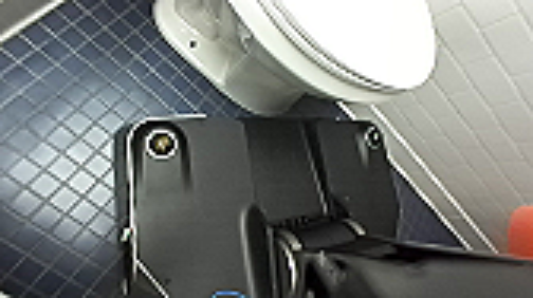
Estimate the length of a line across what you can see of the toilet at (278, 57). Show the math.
True size ~ 63.8 cm
Edge pixels: (185, 57), (433, 57)
Size in pixels = 433 - 185 = 248 px
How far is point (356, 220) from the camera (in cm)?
66.5
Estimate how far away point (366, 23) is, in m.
0.54
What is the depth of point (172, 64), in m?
0.82
